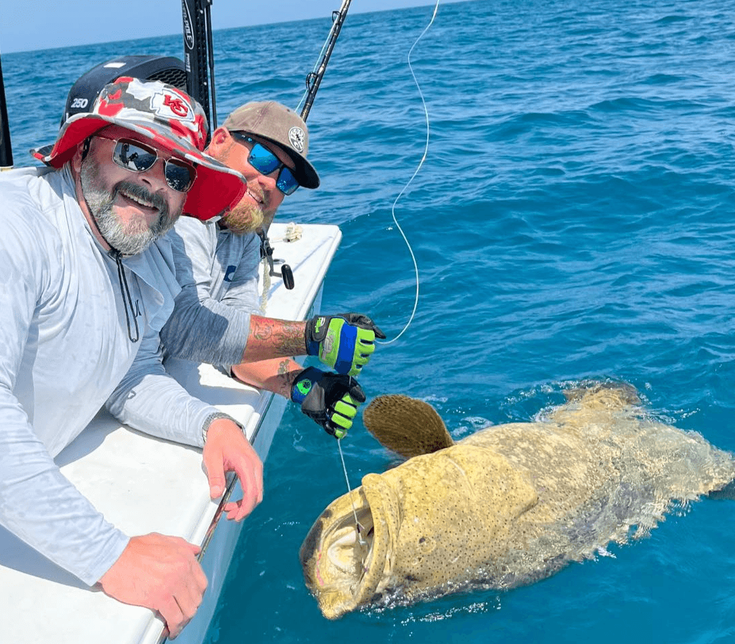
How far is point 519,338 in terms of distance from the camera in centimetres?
681

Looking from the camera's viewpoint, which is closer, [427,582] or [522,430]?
[427,582]

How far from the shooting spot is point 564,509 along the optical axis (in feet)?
12.3

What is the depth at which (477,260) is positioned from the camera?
343 inches

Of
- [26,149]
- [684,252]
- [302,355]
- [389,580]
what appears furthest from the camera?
[26,149]

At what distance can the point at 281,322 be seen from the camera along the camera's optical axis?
3.82 metres

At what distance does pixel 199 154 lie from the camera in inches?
107

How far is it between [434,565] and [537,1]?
6458cm

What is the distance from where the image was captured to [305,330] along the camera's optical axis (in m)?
3.76

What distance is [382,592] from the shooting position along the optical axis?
125 inches

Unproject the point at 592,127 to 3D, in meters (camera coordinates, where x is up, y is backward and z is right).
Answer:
(3.47, -14.29, 4.03)

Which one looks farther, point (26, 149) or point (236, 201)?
point (26, 149)

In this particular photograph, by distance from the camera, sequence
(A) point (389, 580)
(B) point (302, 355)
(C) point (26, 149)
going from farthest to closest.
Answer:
1. (C) point (26, 149)
2. (B) point (302, 355)
3. (A) point (389, 580)

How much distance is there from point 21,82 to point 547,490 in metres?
32.6

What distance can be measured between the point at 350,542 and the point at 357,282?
200 inches

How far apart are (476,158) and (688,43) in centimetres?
1328

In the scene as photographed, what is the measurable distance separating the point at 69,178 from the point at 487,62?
2199 centimetres

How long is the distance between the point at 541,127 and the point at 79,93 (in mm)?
12123

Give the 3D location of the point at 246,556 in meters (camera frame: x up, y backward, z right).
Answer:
(-1.24, -4.23, -0.64)

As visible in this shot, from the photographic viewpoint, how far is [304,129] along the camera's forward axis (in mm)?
4021

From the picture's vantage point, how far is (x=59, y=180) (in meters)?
2.71

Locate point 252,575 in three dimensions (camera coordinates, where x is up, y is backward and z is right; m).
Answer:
(-1.29, -4.10, -0.59)

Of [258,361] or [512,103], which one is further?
[512,103]
